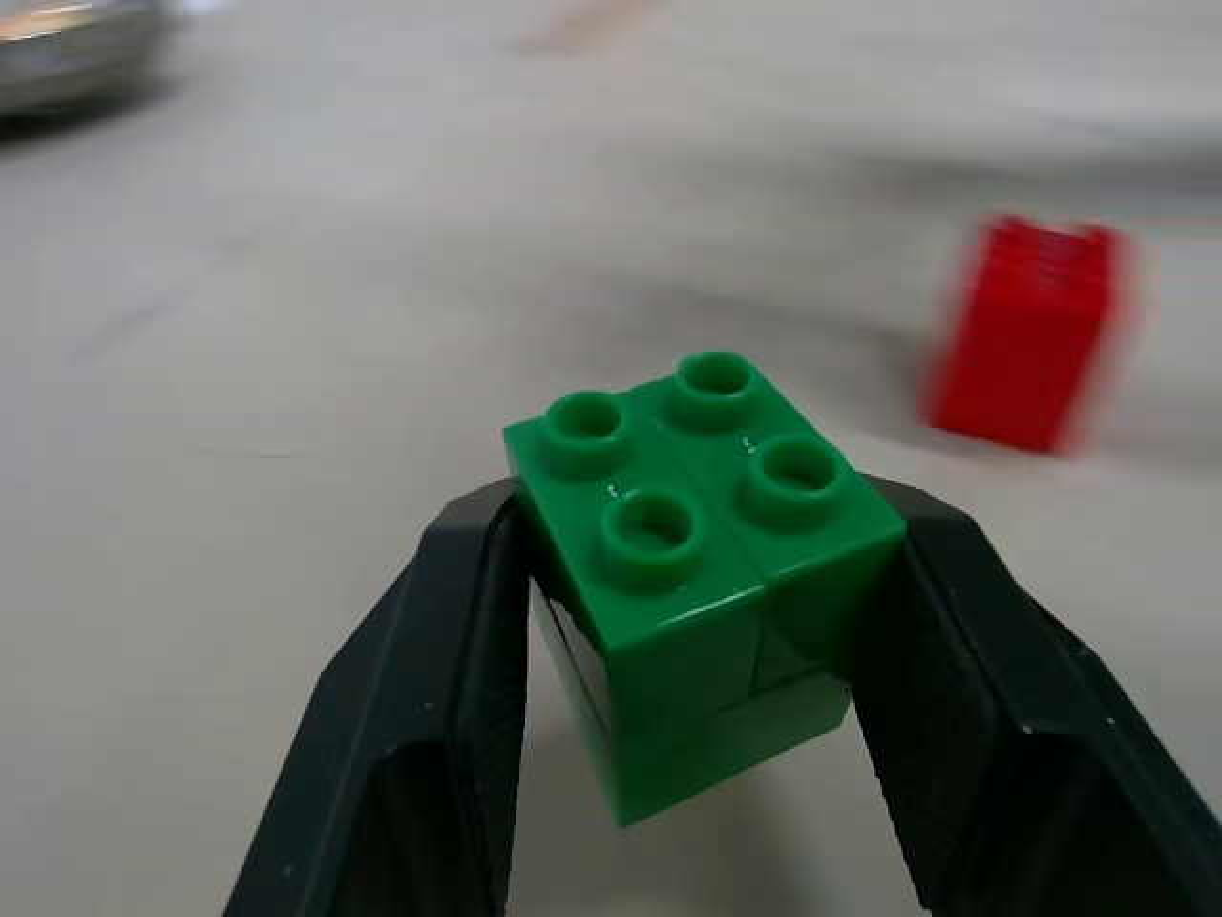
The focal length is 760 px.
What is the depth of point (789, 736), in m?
0.090
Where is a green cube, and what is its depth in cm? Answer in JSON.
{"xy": [695, 553], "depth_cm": 7.0}
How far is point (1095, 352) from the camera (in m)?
0.149
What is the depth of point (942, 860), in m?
0.066
